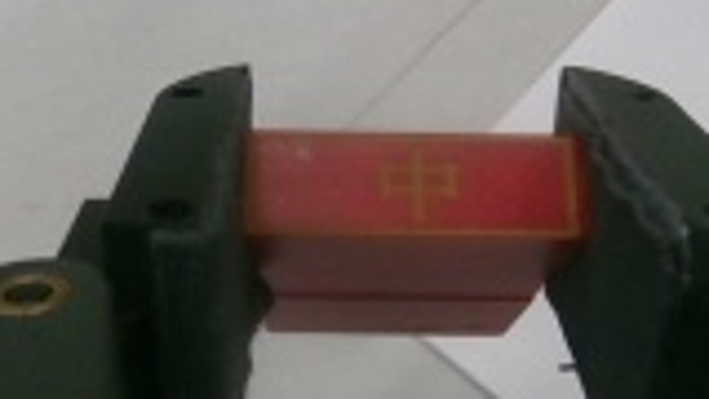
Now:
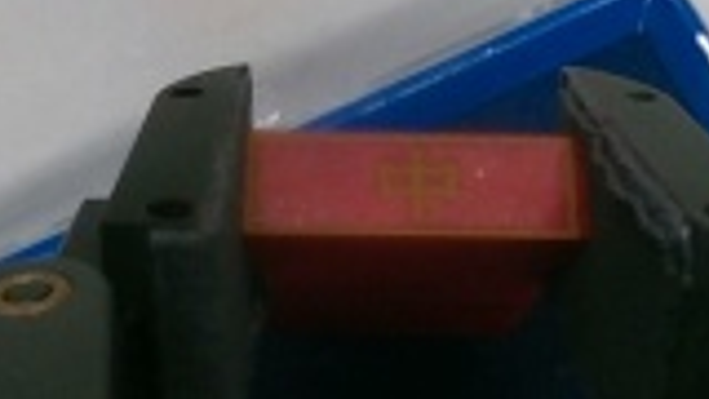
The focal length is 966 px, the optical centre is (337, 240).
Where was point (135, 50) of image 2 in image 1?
out of view
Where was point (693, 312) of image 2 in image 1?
on the gripper
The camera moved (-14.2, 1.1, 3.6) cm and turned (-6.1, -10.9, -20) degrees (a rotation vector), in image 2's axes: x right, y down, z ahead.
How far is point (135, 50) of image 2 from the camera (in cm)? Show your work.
In image 1: out of view, so can't triangulate
Depth ≈ 17.0 cm
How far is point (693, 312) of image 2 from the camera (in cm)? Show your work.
In image 1: it moves with the camera, so can't triangulate
Depth ≈ 7.7 cm
